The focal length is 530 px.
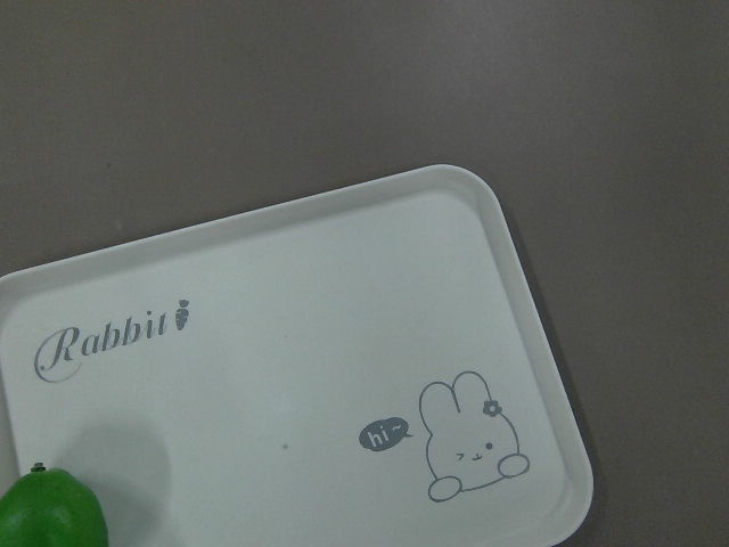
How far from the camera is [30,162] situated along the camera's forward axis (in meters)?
0.312

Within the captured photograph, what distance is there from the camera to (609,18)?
36.0 centimetres

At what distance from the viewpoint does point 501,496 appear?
0.295 meters

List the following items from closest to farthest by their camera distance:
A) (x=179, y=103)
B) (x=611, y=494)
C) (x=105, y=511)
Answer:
(x=105, y=511), (x=611, y=494), (x=179, y=103)

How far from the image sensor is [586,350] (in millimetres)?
315

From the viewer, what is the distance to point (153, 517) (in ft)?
0.916

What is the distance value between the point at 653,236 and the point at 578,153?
70 millimetres

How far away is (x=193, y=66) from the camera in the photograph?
33.1 cm

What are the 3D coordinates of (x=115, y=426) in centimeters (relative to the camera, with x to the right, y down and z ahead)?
(-13.5, 8.1, 28.7)

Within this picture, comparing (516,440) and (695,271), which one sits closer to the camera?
(516,440)

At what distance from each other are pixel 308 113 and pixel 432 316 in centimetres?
14.7

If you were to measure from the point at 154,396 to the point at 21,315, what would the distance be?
8.8 cm

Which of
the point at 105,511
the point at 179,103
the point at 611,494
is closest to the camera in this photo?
the point at 105,511

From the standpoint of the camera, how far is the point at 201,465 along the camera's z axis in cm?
28.6

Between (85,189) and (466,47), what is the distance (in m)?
0.254

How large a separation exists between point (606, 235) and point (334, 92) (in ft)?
0.631

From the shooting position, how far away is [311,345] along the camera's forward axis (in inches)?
11.93

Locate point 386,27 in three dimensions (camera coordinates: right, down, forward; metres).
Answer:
(0.014, -0.163, 0.346)

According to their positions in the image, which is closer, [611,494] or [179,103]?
[611,494]

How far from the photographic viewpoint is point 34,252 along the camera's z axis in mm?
303

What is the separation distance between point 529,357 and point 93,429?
0.808ft

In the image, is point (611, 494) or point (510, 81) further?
point (510, 81)

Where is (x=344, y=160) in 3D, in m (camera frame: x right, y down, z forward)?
(-0.013, -0.072, 0.327)
